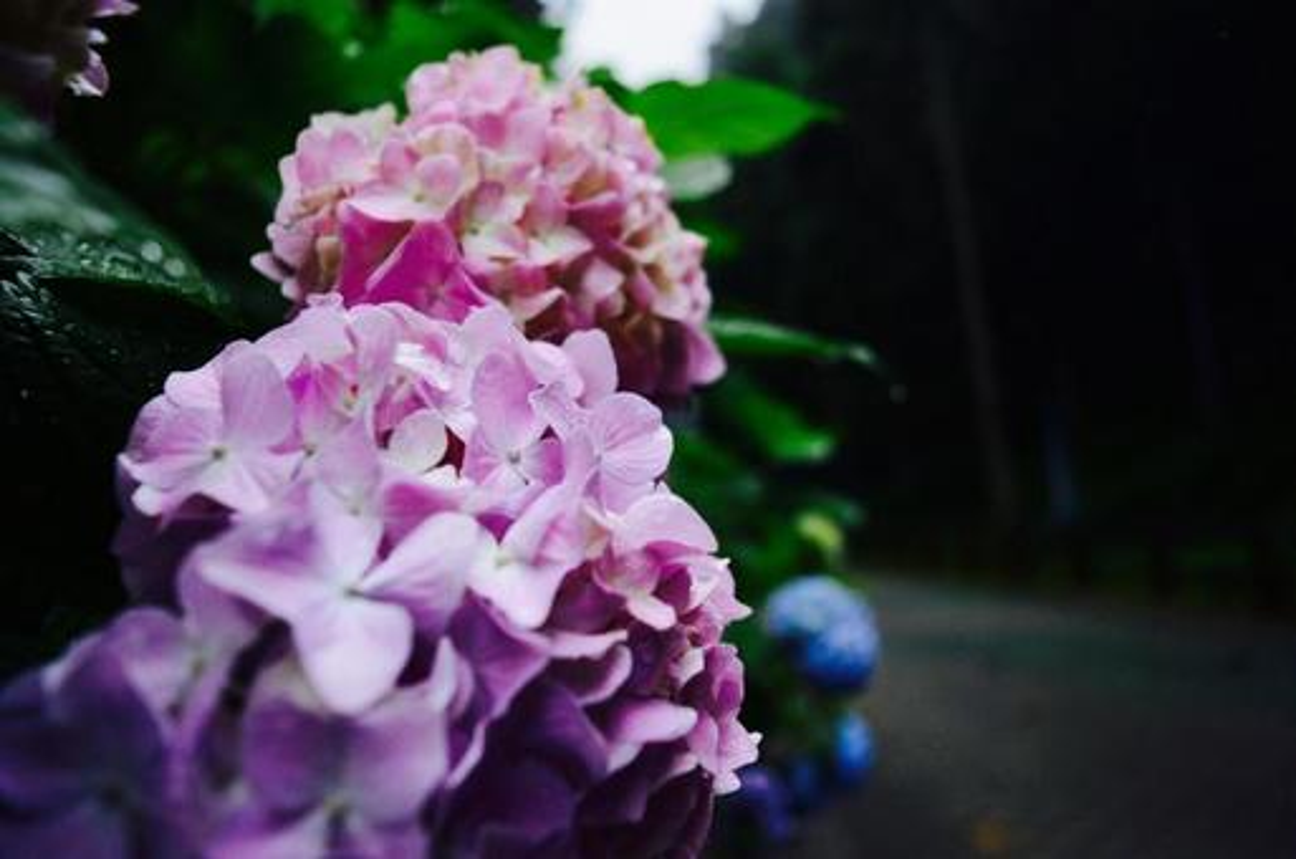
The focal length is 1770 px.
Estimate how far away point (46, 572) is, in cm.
36.7
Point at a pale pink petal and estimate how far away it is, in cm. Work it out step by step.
Pixel: (352, 650)
Endpoints: (309, 678), (408, 615)
Apparent size = √((408 − 309)² + (678 − 615)²) = 117 px
Physical size ≈ 2.2 cm
Distance from the camera = focal length × physical size ÷ apparent size = 1770 × 2.2 ÷ 117 = 33.3 cm
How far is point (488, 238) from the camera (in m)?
0.465
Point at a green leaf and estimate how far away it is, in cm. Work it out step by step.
Pixel: (723, 117)
Endpoints: (627, 107), (829, 117)
Apparent size = √((829 − 627)² + (117 − 107)²) = 202 px
Physical size ≈ 6.9 cm
Distance from the camera = focal length × physical size ÷ apparent size = 1770 × 6.9 ÷ 202 = 60.5 cm
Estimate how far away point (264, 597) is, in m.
0.334
